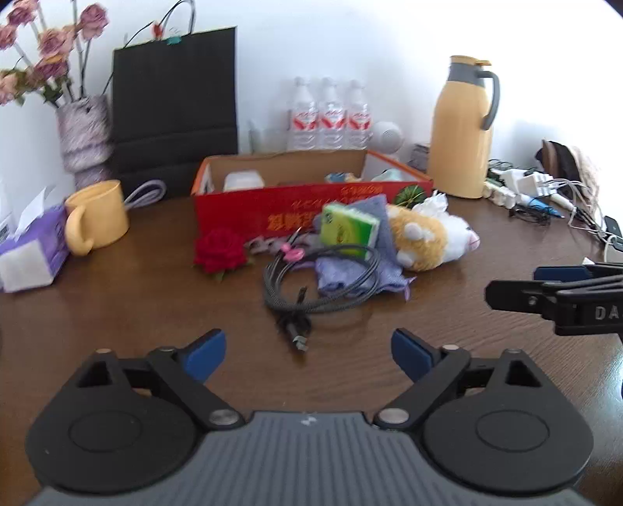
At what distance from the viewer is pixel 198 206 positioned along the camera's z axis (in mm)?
319

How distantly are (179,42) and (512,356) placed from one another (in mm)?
616

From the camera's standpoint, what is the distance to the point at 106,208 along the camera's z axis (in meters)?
0.338

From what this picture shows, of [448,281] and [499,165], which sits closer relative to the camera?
[448,281]

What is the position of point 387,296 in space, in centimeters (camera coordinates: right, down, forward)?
(7.5, 3.5, 27.7)

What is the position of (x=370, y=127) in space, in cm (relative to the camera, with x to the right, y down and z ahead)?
(13.7, -30.7, 61.0)

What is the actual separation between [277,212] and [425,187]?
0.706ft

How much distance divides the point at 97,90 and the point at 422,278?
0.740 m

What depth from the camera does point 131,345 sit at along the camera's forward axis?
0.686ft

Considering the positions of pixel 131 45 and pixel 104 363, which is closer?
pixel 104 363

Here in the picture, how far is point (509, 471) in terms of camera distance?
3.4 cm

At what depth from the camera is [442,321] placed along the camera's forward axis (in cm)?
24.5

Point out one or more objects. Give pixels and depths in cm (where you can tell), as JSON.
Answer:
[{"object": "red box", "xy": [312, 206], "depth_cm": 35.9}, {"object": "cable", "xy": [323, 288]}, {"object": "white wall", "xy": [351, 47], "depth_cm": 54.1}]

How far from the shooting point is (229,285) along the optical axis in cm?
28.7

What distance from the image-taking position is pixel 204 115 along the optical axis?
463mm

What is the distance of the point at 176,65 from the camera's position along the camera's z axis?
40.2cm

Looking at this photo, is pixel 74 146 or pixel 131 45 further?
pixel 74 146

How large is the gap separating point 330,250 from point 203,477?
0.910 ft
